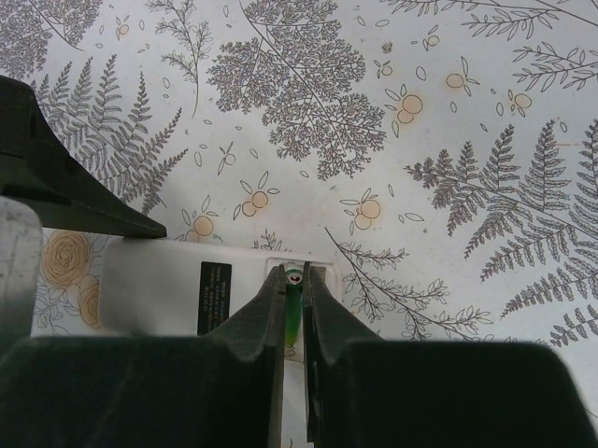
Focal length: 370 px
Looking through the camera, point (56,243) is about two hundred thirty-five millimetres away.
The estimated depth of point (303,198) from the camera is one hundred ninety-eight millimetres.
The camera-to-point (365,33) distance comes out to two hundred five millimetres.
